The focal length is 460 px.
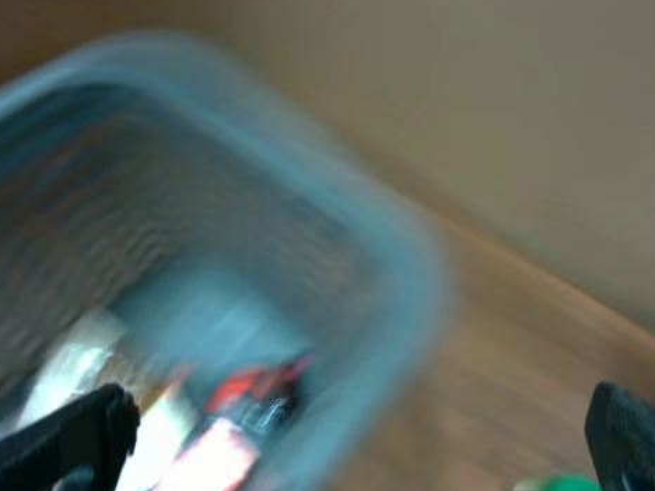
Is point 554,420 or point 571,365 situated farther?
point 571,365

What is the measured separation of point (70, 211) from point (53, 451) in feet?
1.117

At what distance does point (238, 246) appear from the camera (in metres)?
0.497

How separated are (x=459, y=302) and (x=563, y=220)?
0.569ft

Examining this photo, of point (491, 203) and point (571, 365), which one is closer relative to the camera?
point (571, 365)

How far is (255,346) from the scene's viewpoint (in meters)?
0.494

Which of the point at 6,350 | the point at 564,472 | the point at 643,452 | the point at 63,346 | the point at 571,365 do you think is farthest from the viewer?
the point at 571,365

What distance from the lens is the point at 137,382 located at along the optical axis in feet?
1.486

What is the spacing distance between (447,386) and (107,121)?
43.6 cm

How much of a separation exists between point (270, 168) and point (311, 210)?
0.046 m

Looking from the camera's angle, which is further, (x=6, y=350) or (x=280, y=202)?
(x=6, y=350)

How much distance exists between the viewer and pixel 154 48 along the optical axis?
334 mm

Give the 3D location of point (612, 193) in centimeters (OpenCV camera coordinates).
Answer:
(32.9, -6.0, 49.9)

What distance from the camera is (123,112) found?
34.7 cm

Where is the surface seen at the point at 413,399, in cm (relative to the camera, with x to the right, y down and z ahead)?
(10.0, 17.7, 51.4)

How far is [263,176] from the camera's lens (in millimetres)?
370

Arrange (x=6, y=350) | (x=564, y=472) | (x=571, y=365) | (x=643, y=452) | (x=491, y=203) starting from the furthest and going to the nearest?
(x=491, y=203), (x=571, y=365), (x=564, y=472), (x=6, y=350), (x=643, y=452)

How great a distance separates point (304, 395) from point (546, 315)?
1.120ft

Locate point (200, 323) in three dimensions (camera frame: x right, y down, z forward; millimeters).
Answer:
(-135, 84, 499)

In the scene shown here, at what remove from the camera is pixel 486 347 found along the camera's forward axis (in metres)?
0.552

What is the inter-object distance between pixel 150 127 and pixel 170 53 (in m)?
0.062

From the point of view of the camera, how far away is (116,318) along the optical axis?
1.604ft

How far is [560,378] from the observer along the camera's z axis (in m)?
0.542
